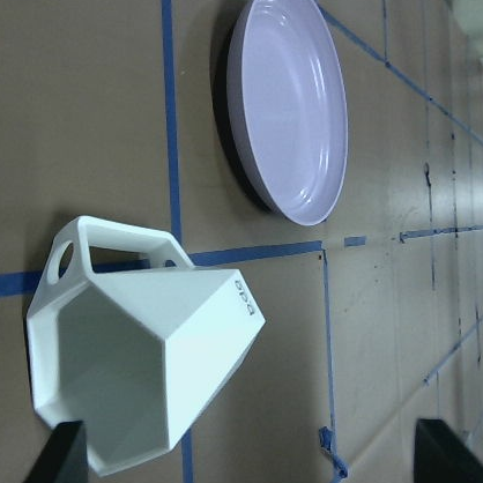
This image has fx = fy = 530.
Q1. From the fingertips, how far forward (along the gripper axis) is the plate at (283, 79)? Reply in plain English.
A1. In the pointing direction, the distance still to close between the jaws and the plate at (283, 79) is 314 millimeters.

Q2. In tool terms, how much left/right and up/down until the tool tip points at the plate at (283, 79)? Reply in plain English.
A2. The lateral and vertical move bringing the gripper in line with the plate at (283, 79) is 49 millimeters to the right and 158 millimeters up.

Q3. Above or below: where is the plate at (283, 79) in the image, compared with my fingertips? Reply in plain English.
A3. The plate at (283, 79) appears above the fingertips in the image.

